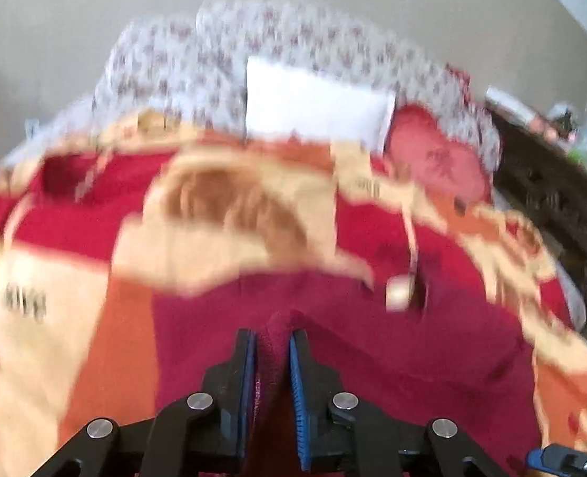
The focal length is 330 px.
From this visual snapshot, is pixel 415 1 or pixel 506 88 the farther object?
pixel 506 88

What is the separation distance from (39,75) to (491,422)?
60.69 inches

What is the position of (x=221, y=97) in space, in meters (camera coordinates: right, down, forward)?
(-0.176, -0.362, 0.759)

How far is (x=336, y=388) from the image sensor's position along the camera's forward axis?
86 millimetres

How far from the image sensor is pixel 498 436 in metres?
0.204

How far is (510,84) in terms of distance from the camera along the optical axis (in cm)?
121.7

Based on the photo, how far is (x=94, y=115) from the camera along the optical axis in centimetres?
66.0

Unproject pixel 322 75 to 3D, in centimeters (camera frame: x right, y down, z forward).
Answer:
(8.4, -44.5, 80.9)

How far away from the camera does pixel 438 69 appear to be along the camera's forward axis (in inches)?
35.27

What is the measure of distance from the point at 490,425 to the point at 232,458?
0.262 m

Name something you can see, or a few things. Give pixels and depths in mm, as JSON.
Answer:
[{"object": "bed blanket", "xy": [10, 261], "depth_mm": 221}, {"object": "dark red knitted garment", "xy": [384, 340], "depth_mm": 240}, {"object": "red pillow", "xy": [437, 156], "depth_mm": 867}, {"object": "white pillow", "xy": [315, 103], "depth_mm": 761}]

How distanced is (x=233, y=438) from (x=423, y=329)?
233 millimetres

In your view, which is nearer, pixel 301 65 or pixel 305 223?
pixel 305 223

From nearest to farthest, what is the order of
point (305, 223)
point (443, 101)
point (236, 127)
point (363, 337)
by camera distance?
point (363, 337) < point (305, 223) < point (236, 127) < point (443, 101)

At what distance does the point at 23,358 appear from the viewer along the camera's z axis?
0.169 meters

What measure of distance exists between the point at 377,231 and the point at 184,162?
0.945 ft

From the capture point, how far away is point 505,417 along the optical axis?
0.218m

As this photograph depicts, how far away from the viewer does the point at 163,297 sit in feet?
0.800
